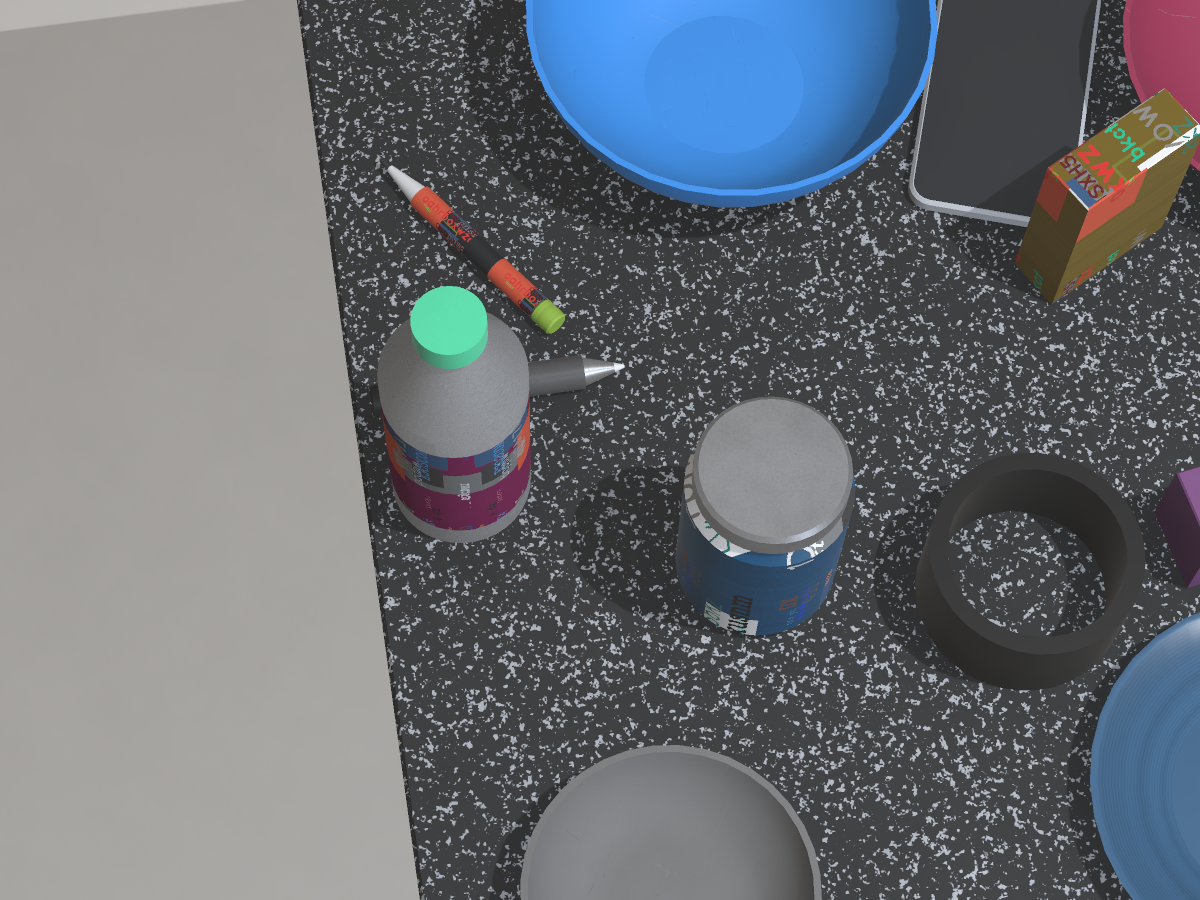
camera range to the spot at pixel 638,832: 1.112 meters
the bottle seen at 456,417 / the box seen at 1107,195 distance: 0.303 meters
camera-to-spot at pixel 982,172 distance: 1.236 meters
